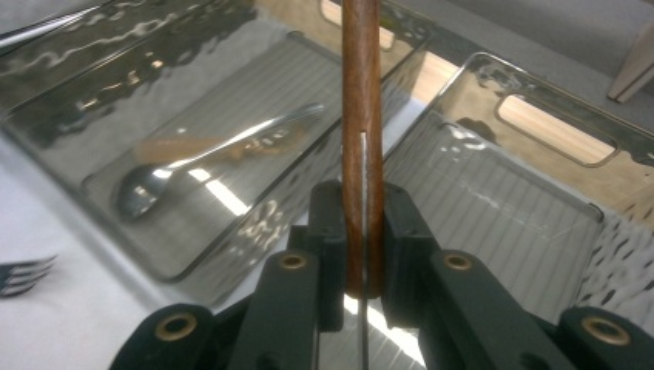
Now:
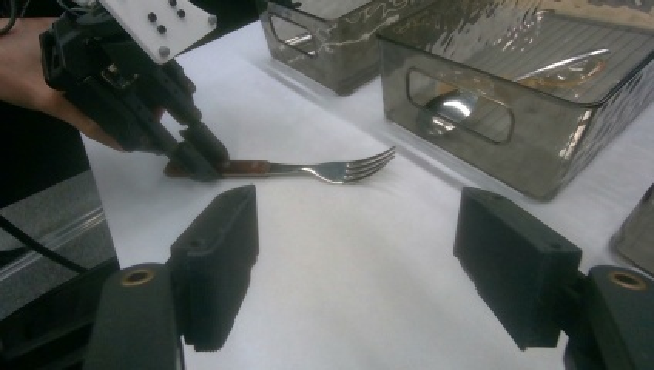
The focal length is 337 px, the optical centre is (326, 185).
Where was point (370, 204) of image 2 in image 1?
[26, 329]
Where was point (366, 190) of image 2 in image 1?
[28, 306]
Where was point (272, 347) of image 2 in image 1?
out of view
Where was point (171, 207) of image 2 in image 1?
out of view
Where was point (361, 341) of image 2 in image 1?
out of view
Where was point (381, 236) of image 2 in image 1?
out of view
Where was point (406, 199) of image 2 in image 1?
[72, 317]
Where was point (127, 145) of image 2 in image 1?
out of view
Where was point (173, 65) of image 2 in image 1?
out of view
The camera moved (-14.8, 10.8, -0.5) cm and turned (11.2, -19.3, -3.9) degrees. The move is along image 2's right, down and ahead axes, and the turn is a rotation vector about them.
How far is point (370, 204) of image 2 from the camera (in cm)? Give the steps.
Same point in image 1: (26, 329)
Lens distortion: small
Without the rotation = (26, 329) rotated by (-11.2, 19.3, 3.9) degrees = (162, 358)
Disparity in x = 162 - 370 = -208 px
Pixels from centre = 162 - 326 = -164 px
Depth = (focal length * move right - pixels from centre * move ahead) / disparity = (337 * (-14.8) - (-164) * (-0.5)) / (-208) = (-4987.6 - 82) / (-208) = -5069.6 / (-208) = 24.4 cm
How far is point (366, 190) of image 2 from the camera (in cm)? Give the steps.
Same point in image 1: (28, 306)
Lens distortion: small
Without the rotation = (28, 306) rotated by (-11.2, 19.3, 3.9) degrees = (167, 337)
Disparity in x = 167 - 366 = -199 px
Pixels from centre = 167 - 326 = -159 px
Depth = (focal length * move right - pixels from centre * move ahead) / disparity = (337 * (-14.8) - (-159) * (-0.5)) / (-199) = (-4987.6 - 79.5) / (-199) = -5067.1 / (-199) = 25.5 cm
